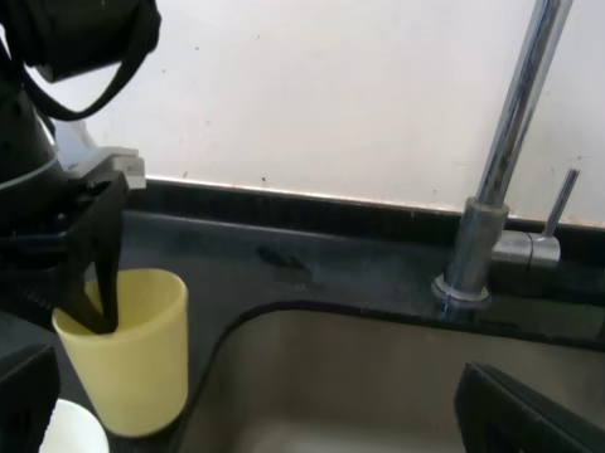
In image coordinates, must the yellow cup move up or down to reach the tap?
Up
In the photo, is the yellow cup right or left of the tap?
Left
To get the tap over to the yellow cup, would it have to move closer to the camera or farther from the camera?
Closer
